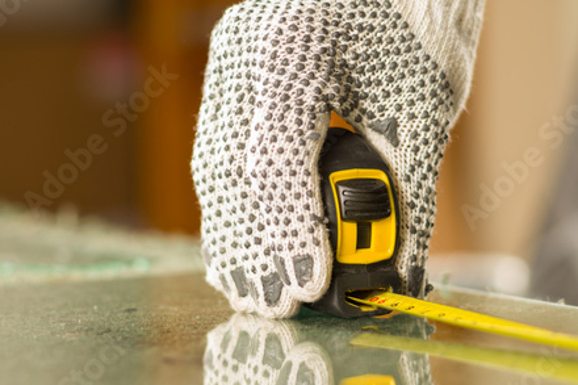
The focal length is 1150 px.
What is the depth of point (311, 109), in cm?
41.2
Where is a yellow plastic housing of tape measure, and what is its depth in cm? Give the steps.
Position in the image: (377, 226)
Endpoints: (357, 170), (369, 263)
Span in the image = √((369 - 357)² + (263 - 170)²) = 94 px
Physical span ≈ 3.4 cm
Distance from the camera = focal length × physical span / span in the image = 1150 × 3.4 / 94 = 41.6 cm
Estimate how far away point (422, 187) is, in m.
0.43
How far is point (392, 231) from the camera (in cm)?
41.8
